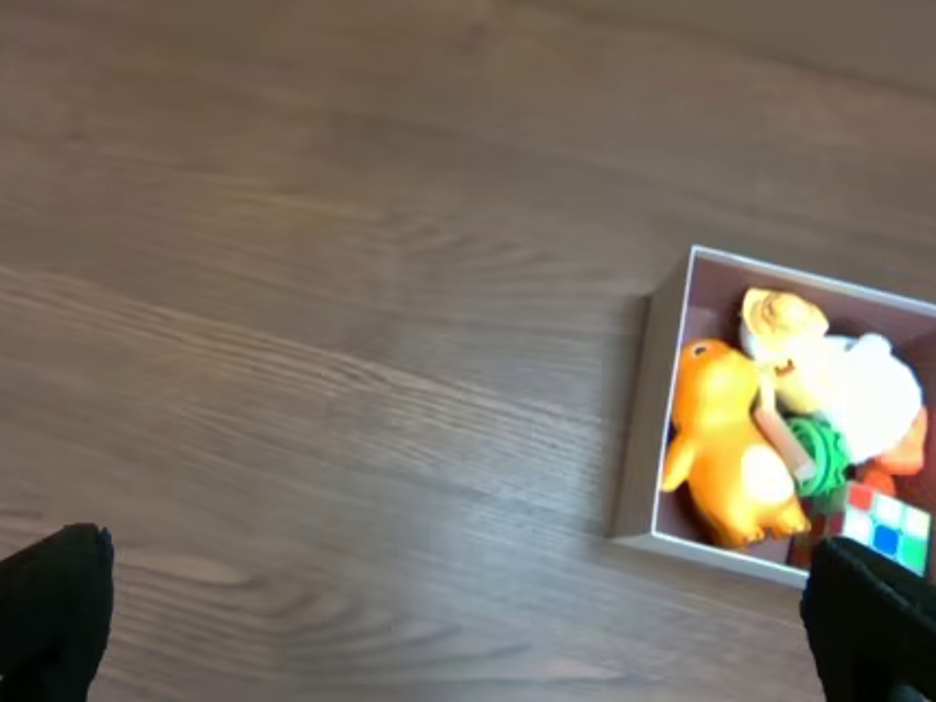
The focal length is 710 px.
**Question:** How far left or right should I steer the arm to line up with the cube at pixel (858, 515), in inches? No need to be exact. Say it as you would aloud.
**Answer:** Right: ten inches.

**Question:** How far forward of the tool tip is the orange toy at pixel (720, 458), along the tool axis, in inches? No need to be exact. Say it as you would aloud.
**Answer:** Twelve inches.

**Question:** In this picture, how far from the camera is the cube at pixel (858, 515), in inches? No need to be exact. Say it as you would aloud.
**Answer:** Eighteen inches.

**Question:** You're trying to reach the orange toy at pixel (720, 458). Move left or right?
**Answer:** Right.

